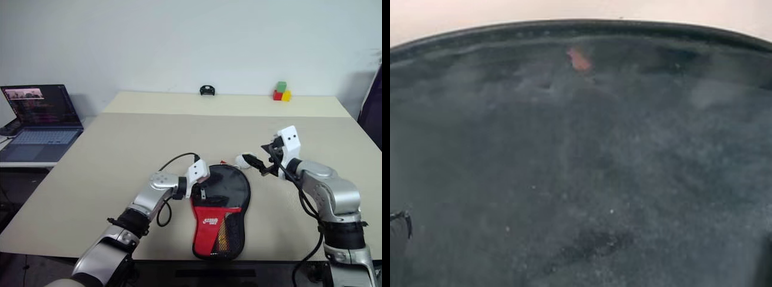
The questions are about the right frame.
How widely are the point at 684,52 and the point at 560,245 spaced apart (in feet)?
0.209

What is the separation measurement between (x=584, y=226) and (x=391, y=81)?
6.8cm

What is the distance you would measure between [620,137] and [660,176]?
1.4 centimetres

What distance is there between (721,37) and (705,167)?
0.142ft

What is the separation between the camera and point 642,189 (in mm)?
117

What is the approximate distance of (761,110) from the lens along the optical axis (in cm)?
13.0

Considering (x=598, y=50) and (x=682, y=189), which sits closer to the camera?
(x=682, y=189)

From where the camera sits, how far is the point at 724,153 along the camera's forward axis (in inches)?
4.82

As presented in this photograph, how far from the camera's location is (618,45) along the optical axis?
0.490 feet

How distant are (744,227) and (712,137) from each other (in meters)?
0.024

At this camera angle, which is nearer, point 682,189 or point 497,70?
point 682,189

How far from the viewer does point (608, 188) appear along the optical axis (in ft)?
0.387

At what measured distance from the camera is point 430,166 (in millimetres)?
125

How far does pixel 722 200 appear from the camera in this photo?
4.49 inches

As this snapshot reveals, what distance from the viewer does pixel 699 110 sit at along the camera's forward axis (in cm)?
13.2

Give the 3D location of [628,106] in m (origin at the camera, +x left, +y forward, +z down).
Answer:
(-0.011, 0.134, -0.008)

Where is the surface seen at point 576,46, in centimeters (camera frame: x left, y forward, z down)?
(0.1, 15.1, -2.5)

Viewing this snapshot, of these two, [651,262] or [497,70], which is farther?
[497,70]

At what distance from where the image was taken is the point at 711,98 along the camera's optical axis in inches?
5.28

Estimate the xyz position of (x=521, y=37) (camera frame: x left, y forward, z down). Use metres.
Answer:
(0.016, 0.155, -0.028)
